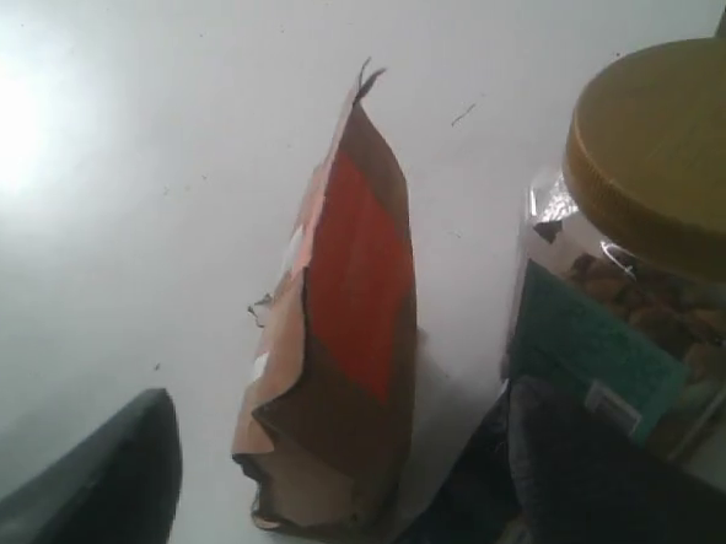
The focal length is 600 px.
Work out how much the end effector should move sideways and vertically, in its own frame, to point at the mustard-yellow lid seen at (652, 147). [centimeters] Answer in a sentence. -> To center the mustard-yellow lid seen at (652, 147) on the tool axis, the gripper moves 9.3 centimeters to the right and 4.4 centimeters up.
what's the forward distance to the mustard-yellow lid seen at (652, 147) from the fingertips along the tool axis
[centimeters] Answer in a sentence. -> Counting only the direction the gripper points, the mustard-yellow lid seen at (652, 147) is ahead of the jaw tips by 7.6 centimeters.
